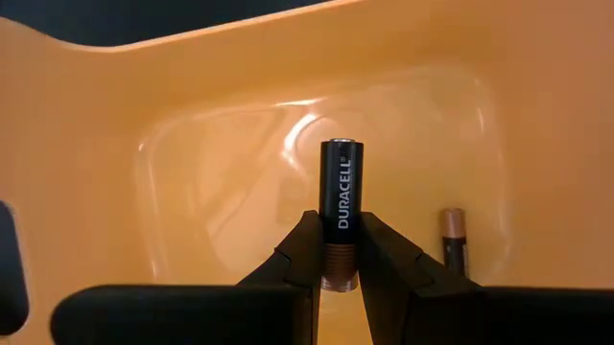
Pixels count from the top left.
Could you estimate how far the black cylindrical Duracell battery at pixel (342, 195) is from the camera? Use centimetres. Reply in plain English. The range from the camera to the black cylindrical Duracell battery at pixel (342, 195) is 10.0 centimetres.
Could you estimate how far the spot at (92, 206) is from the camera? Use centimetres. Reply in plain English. The range from the camera to the spot at (92, 206) is 18.1 centimetres.
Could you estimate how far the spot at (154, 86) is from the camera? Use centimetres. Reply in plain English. The range from the camera to the spot at (154, 86) is 18.5 centimetres.
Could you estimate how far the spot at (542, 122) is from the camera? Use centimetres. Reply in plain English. The range from the camera to the spot at (542, 122) is 16.8 centimetres.
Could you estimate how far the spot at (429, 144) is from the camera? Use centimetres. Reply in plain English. The range from the camera to the spot at (429, 144) is 21.0 centimetres.
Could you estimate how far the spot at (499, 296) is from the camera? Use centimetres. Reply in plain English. The range from the camera to the spot at (499, 296) is 3.6 centimetres.
